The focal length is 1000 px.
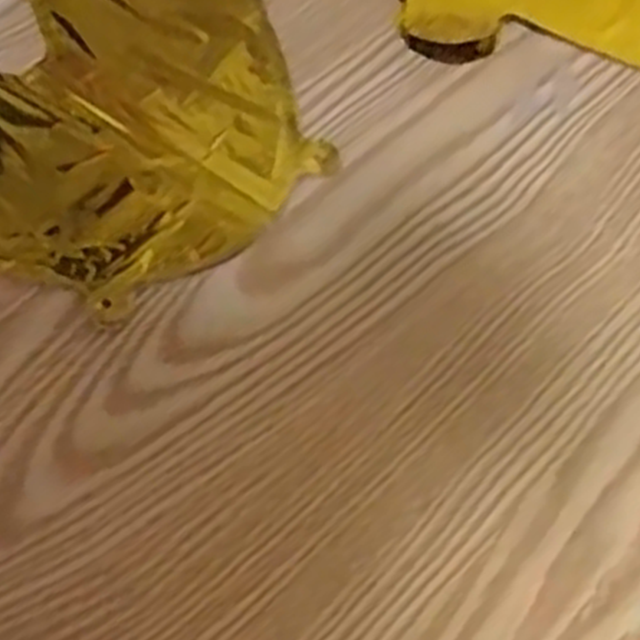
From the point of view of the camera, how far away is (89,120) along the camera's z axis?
16.14 inches

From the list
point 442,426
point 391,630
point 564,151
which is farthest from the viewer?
point 564,151

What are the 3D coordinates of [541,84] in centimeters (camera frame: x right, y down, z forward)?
(9.6, -10.3, 43.6)

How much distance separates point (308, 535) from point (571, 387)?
10.9 cm

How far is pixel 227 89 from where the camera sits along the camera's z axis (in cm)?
42.5

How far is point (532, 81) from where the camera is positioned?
43.7 centimetres

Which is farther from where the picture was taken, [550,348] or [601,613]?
[550,348]

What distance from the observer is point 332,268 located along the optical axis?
387 millimetres

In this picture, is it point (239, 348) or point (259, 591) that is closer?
point (259, 591)

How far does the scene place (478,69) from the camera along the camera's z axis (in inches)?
17.20

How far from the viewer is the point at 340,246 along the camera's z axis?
0.391 m

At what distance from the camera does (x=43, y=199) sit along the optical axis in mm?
395

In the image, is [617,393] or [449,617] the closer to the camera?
[449,617]

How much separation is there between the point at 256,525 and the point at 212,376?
57mm

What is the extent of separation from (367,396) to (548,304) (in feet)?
0.262

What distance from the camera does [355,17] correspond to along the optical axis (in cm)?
44.8

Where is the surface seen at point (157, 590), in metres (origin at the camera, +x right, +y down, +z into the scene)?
(-0.052, 0.086, 0.328)

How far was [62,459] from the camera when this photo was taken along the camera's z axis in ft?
1.137

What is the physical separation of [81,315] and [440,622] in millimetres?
164

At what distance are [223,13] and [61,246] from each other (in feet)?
0.453

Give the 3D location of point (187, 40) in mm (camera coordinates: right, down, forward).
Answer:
(-58, -123, 431)

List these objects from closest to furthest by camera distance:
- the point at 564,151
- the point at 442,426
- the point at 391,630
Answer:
1. the point at 391,630
2. the point at 442,426
3. the point at 564,151

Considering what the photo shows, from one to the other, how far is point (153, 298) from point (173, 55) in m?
0.117
